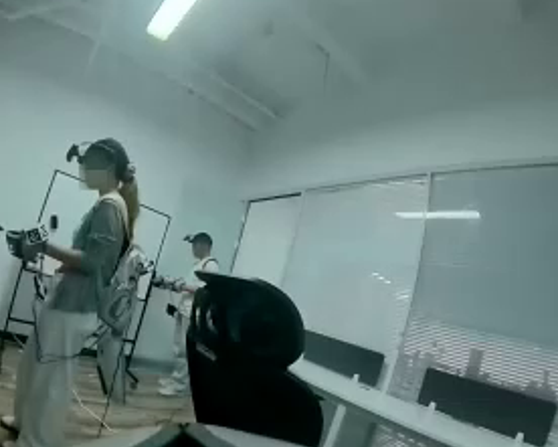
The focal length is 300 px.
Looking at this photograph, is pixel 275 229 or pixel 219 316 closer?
pixel 219 316

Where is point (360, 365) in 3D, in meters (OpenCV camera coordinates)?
(0.669, 1.045, 2.238)

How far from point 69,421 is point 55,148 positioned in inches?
103.12

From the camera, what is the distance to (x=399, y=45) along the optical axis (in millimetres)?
2923

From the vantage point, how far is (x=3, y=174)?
7.142ft

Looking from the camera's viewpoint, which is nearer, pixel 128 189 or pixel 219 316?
pixel 219 316

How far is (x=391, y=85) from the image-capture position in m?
3.058

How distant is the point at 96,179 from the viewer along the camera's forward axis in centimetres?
132.0

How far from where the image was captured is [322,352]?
8.169 feet

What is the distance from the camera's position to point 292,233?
3352 millimetres

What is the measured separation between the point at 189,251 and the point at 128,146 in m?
1.435

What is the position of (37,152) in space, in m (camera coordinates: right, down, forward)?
(-2.339, -0.825, 2.434)

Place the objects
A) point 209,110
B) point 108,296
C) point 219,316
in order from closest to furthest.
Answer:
point 219,316, point 108,296, point 209,110

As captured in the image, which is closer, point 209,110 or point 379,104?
point 379,104

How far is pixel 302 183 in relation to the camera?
3.471m

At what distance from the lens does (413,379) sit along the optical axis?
1959 mm

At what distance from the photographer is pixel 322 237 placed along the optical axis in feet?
9.906

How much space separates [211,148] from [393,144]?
2.194 metres

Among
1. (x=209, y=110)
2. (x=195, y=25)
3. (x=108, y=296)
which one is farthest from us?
(x=209, y=110)

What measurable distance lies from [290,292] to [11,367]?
2717 millimetres

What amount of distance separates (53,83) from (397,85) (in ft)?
11.376

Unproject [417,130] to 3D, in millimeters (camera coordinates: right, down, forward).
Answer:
(1211, -808, 2704)

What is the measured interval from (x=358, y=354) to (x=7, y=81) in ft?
13.635
